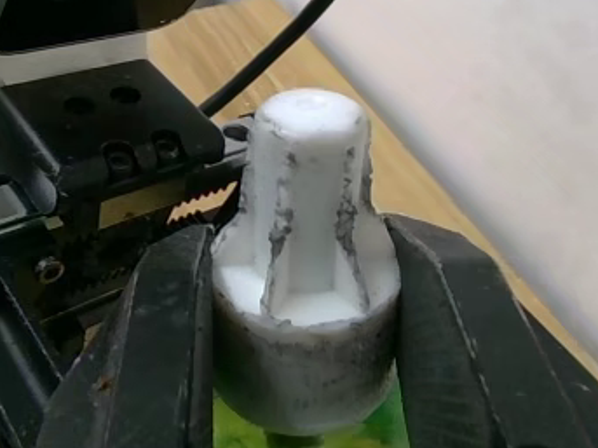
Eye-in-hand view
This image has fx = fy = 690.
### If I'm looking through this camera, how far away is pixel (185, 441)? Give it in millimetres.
Its depth is about 62mm.

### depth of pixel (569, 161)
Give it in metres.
About 0.34m.

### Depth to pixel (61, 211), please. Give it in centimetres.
I'd say 11cm.

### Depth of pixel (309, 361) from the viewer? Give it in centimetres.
8cm, roughly.

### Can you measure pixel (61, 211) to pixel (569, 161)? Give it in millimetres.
It comes to 290mm.

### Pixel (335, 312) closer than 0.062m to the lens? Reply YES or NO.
NO

